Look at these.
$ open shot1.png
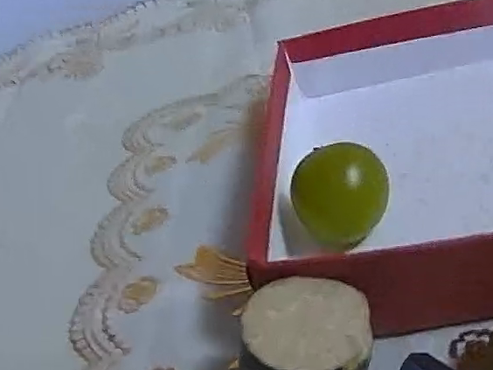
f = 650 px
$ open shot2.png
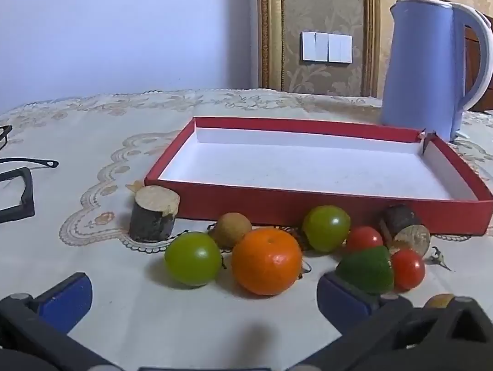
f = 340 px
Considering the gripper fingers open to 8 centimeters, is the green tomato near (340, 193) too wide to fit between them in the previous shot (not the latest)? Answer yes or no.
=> no
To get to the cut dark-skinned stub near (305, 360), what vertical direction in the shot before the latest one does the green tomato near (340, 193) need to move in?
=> down
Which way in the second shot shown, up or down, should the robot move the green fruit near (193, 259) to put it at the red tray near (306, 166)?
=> up
